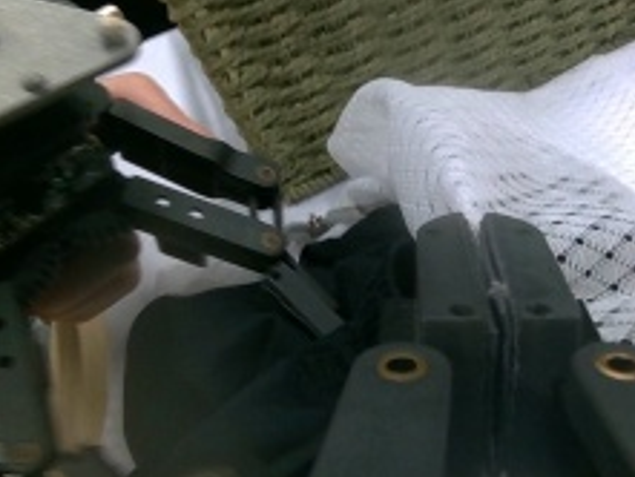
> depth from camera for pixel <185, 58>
47.6 centimeters.
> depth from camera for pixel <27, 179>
17.7 centimeters.
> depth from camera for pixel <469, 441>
8.0 centimeters.
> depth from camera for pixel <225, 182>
22.0 centimeters.
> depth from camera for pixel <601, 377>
6.5 centimeters.
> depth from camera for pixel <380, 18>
27.4 centimeters.
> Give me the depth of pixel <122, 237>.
21.3 centimeters.
